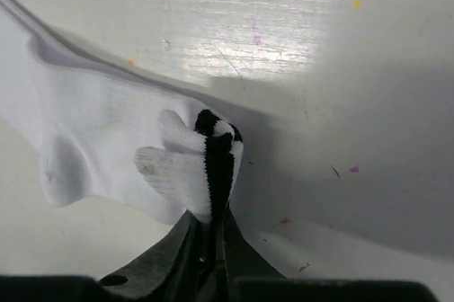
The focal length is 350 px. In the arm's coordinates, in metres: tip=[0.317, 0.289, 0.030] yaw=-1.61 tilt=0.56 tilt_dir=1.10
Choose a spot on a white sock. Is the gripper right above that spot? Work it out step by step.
White sock: at (116, 137)
Spot straight below the gripper: (229, 192)
Gap right in the image ≈ -0.062 m
Gap up in the image ≈ 0.013 m
Image right, in the arm's axes = (cos(yaw), sin(yaw)) = (cos(-1.61), sin(-1.61)) = (-0.039, -0.999)
Image up, in the arm's axes = (-sin(yaw), cos(yaw)) = (0.999, -0.039)
Move = gap right × image right + gap up × image up = -0.062 × (-0.039, -0.999) + 0.013 × (0.999, -0.039) = (0.015, 0.061) m
Goal = tip + move = (0.317, 0.289) + (0.015, 0.061) = (0.332, 0.350) m
Distance to move = √(0.015² + 0.061²) = 0.063 m
Lined up (within 0.02 m)? 0.063 ≥ 0.02, so no
